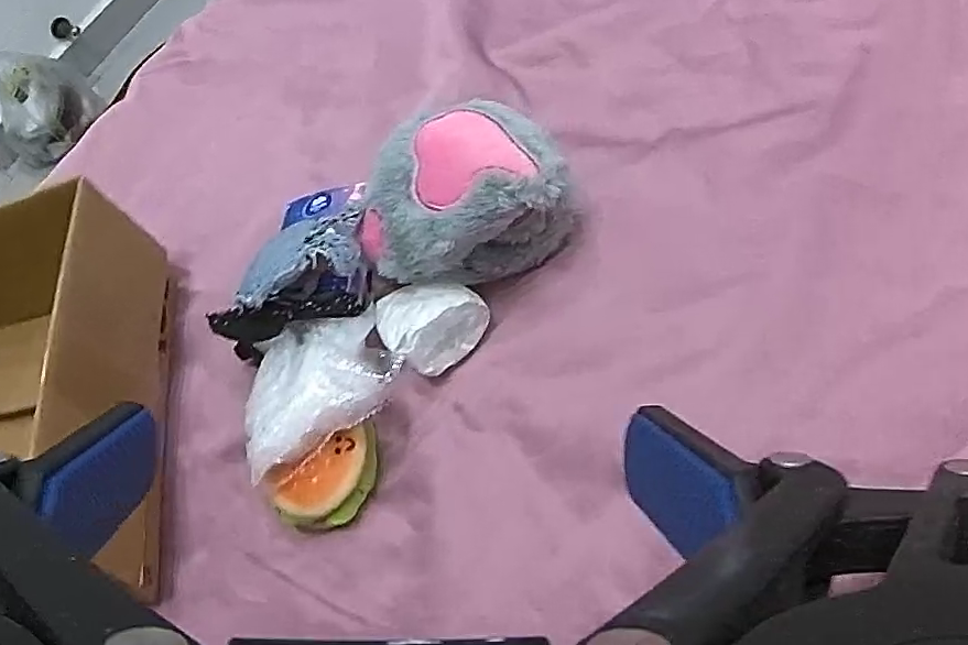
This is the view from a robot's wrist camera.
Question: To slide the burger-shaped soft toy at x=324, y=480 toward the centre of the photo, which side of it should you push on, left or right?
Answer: Left

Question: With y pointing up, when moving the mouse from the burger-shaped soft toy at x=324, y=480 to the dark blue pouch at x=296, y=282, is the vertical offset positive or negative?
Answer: Positive

